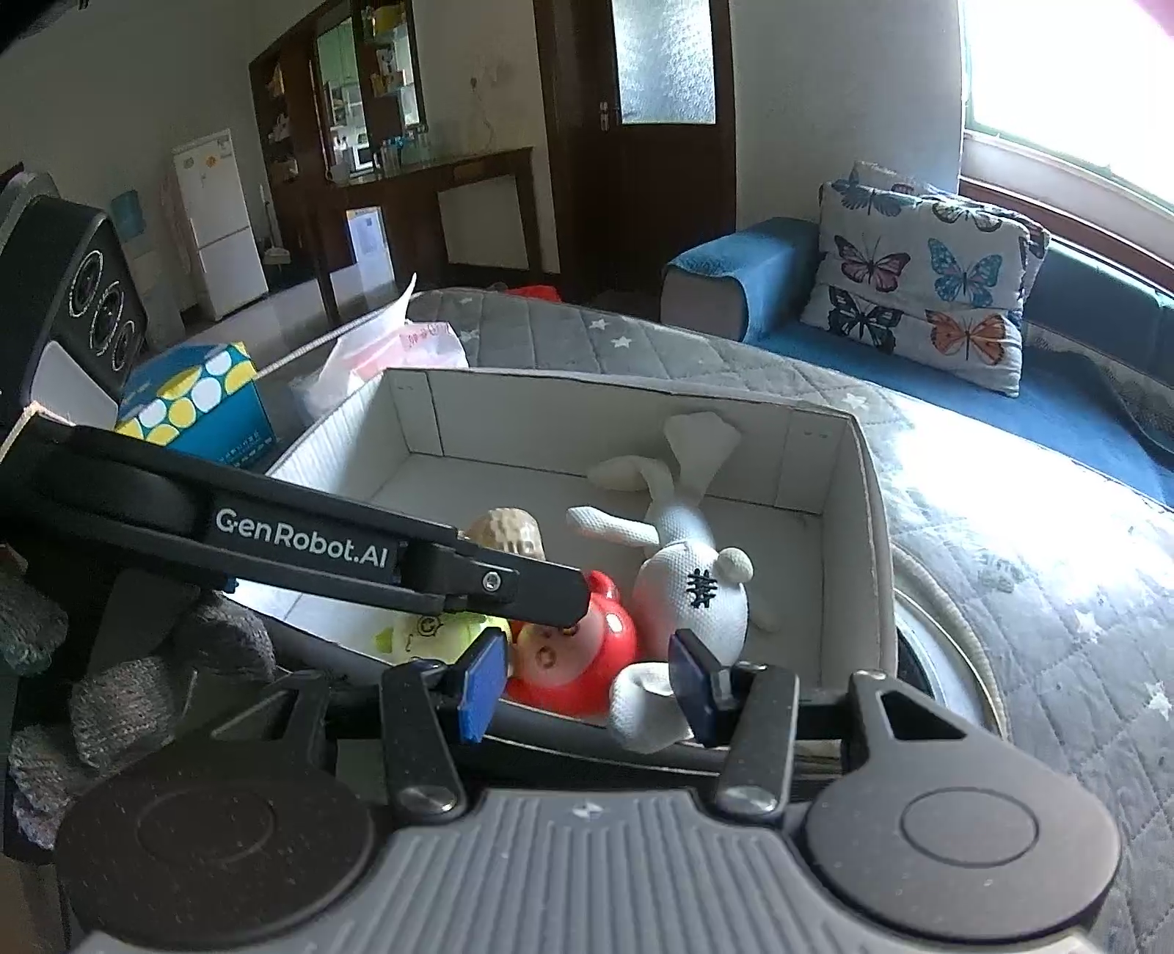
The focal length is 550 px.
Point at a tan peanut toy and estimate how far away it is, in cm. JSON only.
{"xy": [507, 533], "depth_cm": 23.8}
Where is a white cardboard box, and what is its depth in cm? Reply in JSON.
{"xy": [844, 514], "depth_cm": 23.9}
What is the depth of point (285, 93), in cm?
265.9
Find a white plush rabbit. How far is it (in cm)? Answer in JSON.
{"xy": [690, 580], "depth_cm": 20.3}
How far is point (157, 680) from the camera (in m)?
0.103
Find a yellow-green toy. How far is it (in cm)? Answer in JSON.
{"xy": [434, 632], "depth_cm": 19.3}
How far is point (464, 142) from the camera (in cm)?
214.1
